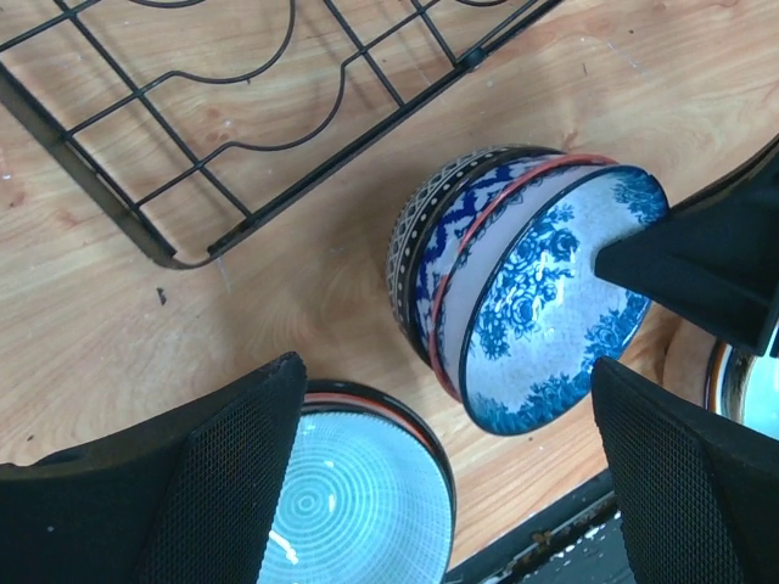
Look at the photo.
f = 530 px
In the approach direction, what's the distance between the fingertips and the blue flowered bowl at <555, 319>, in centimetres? 6.7
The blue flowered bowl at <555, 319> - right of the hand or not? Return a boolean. True
